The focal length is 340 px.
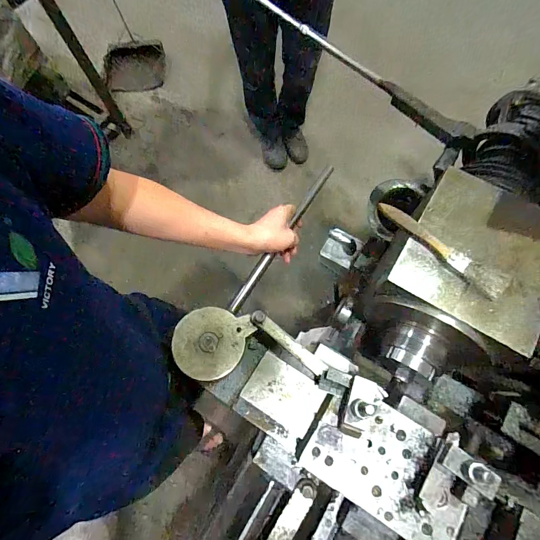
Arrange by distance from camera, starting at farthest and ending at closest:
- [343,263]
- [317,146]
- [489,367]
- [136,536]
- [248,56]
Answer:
1. [317,146]
2. [248,56]
3. [136,536]
4. [343,263]
5. [489,367]

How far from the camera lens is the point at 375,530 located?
1.335ft

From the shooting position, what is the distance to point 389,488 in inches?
14.87

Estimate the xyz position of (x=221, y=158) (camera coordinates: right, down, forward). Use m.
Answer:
(-0.259, -0.592, 1.778)

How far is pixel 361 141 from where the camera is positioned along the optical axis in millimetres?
1752

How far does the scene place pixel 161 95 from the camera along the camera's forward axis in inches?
73.39

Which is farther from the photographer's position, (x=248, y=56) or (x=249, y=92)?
(x=249, y=92)

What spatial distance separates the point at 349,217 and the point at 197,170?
0.87 metres

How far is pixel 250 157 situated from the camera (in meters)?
1.71

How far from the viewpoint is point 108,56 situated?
1886 millimetres

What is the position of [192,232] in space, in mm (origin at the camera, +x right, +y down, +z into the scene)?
(-107, -51, 466)

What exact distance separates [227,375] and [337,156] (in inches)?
65.27

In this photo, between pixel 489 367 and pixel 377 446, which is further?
pixel 489 367

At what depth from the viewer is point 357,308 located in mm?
518

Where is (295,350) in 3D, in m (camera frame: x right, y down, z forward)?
(0.034, 0.108, 0.452)

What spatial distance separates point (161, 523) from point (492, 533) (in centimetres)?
113.7

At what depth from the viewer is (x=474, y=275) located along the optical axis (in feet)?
1.15

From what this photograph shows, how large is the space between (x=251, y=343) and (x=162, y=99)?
180.9 cm

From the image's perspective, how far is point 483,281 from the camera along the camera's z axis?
13.63 inches

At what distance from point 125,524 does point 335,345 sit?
3.804 feet

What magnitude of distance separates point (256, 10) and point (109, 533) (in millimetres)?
1839

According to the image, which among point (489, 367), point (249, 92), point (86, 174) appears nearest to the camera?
point (86, 174)

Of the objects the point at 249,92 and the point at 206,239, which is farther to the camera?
the point at 249,92
